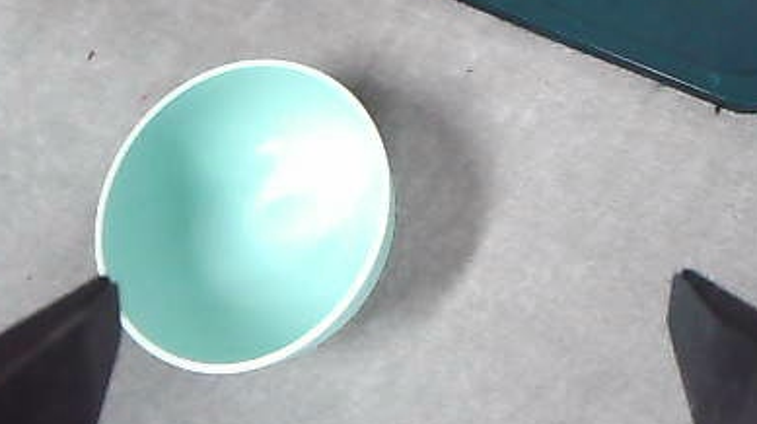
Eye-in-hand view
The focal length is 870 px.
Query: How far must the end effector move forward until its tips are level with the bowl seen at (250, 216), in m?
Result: ~0.239 m.
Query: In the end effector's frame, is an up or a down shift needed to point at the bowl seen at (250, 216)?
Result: Down.
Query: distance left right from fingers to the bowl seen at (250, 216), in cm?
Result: 6.5 cm to the left.
